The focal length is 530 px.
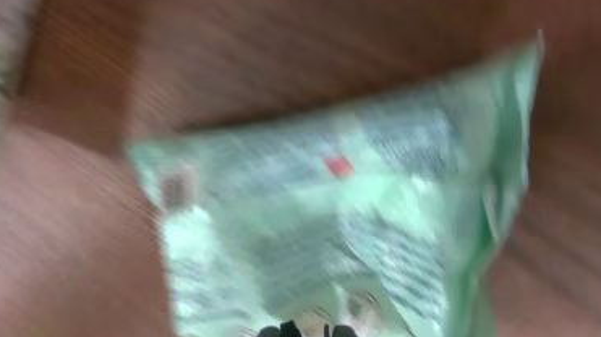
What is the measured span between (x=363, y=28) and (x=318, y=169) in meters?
0.040

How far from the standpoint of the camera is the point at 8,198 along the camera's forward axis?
231 millimetres

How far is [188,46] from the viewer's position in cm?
16.7

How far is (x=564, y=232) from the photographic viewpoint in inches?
5.40

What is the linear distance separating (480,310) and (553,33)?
0.259 ft

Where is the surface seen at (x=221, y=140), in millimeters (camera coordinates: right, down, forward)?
(-23, -8, 155)

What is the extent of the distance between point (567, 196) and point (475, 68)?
0.040 m

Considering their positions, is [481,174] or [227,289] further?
[227,289]

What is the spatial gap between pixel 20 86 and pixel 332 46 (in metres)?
0.133

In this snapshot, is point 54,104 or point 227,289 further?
point 54,104

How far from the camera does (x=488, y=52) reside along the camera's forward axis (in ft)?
0.430

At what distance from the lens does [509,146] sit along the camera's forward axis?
11.9 cm

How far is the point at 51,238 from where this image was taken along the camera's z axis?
0.228 metres

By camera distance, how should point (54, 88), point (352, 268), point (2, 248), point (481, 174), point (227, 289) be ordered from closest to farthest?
point (481, 174), point (352, 268), point (227, 289), point (54, 88), point (2, 248)

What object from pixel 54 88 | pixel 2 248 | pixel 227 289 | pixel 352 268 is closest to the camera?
pixel 352 268

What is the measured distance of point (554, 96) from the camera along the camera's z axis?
0.128m

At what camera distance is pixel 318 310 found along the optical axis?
16.4 cm

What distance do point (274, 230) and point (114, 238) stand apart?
8.8 cm

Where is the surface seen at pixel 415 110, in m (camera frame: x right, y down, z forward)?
(0.027, -0.013, 0.122)

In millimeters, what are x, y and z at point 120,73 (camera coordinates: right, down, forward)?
(-63, -33, 182)

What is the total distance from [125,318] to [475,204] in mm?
162

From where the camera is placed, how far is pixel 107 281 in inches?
8.69

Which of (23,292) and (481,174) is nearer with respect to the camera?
(481,174)
